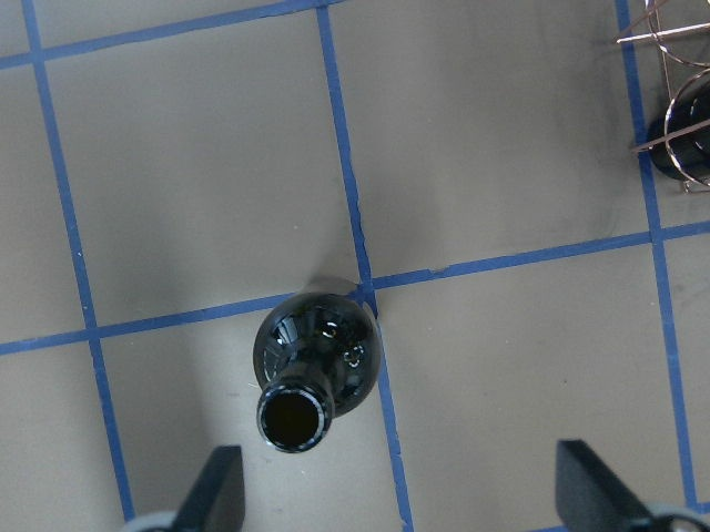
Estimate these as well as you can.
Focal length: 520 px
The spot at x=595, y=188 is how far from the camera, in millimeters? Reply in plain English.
The camera sees the spot at x=595, y=188 at a depth of 431 mm.

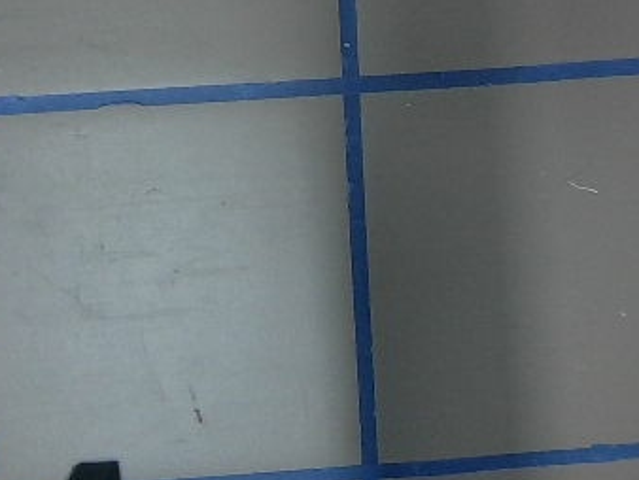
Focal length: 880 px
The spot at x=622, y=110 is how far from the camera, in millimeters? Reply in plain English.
The camera sees the spot at x=622, y=110 at a depth of 516 mm.

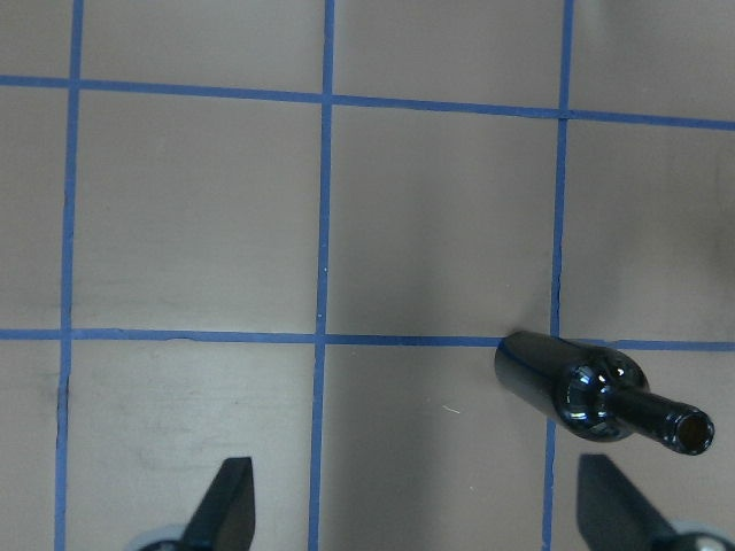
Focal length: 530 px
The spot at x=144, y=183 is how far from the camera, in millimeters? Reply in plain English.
The camera sees the spot at x=144, y=183 at a depth of 513 mm.

